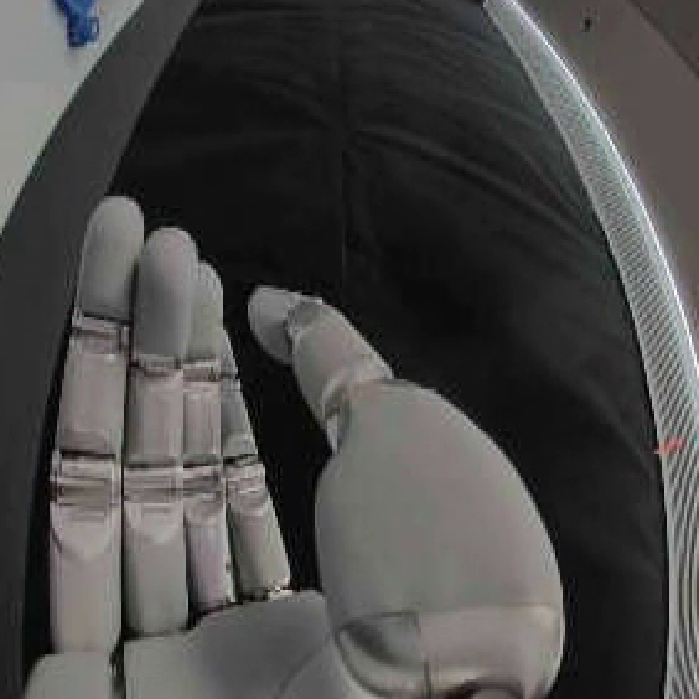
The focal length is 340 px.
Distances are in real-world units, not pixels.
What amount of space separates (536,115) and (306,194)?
1.470 metres

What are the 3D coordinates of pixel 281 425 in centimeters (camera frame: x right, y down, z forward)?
(-11.1, 9.9, 53.6)

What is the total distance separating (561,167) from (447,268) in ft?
3.515

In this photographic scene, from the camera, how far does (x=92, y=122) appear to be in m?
0.239

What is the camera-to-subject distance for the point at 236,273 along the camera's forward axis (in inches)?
25.59

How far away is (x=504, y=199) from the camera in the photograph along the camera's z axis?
3.479 feet

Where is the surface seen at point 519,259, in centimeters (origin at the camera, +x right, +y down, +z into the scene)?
(52.2, -22.9, 97.2)

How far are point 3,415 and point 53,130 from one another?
181mm

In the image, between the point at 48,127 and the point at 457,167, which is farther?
the point at 457,167

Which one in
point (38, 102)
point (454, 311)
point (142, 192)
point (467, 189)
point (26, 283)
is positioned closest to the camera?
point (38, 102)

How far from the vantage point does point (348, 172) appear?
0.844 m

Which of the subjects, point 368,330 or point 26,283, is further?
point 368,330

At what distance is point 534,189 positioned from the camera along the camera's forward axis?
1.174 metres

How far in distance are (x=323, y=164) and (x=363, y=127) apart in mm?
211

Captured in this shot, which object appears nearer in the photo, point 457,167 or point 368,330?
point 368,330

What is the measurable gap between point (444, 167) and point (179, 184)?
0.765m

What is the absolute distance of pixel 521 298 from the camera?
2.986ft

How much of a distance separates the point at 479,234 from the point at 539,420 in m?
0.443

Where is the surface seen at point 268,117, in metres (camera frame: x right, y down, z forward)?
(-0.199, -0.509, 0.827)

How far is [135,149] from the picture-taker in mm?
671

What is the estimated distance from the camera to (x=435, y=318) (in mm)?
775

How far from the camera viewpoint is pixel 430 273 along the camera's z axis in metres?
0.816

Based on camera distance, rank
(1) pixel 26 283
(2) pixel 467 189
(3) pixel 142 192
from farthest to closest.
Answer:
(2) pixel 467 189 → (3) pixel 142 192 → (1) pixel 26 283
